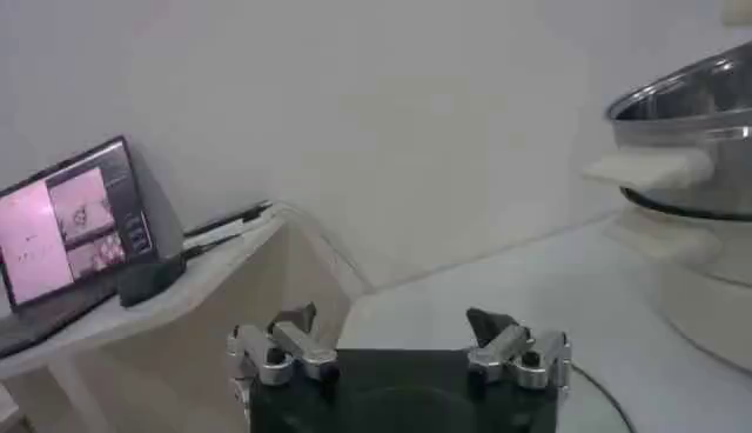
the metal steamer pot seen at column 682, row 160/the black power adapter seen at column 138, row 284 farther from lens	The black power adapter.
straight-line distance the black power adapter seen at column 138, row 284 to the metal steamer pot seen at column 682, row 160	563 millimetres.
